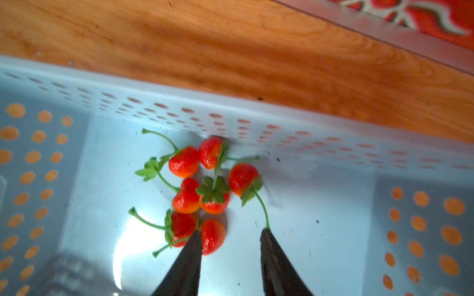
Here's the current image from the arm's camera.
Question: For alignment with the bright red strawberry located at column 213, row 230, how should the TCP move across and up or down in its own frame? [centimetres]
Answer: 1.7 centimetres left and 3.2 centimetres down.

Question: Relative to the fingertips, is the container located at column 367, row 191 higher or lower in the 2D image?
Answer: Higher.

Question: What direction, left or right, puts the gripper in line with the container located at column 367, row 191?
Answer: Right.

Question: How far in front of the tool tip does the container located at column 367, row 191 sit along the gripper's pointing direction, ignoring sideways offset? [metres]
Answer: 0.048 metres.

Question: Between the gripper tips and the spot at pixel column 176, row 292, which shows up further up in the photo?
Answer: The gripper tips.

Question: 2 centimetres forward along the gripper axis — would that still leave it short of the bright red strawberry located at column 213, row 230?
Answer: Yes.

